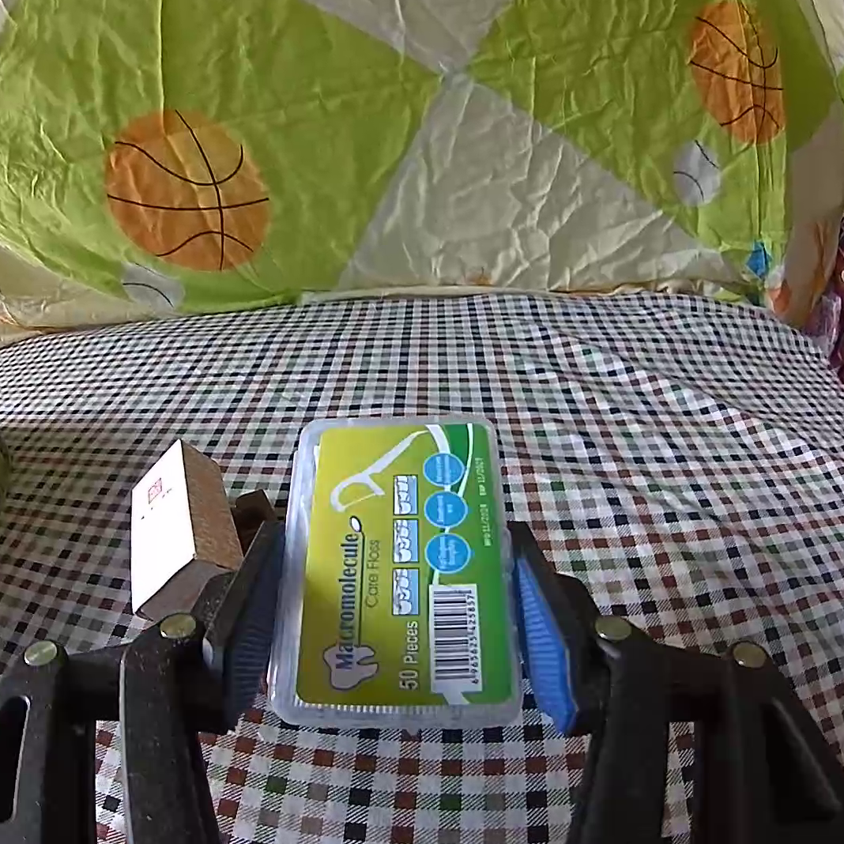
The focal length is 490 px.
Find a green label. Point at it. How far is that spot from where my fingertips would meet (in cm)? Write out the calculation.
Where the fingertips would meet: pixel (396, 540), depth ≈ 12.9 cm
Green label: pixel (406, 570), depth ≈ 9.7 cm
Forward = object depth - fingertip depth = 9.7 - 12.9 = -3.2 cm
Right of the fingertips ≈ 0.2 cm
Down from the fingertips ≈ -0.2 cm
Distance = √(forward² + right² + down²) = √((-3.2)² + 0.2² + (-0.2)²) = 3.2 cm
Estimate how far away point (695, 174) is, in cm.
36.6
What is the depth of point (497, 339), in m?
0.37
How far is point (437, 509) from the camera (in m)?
0.11
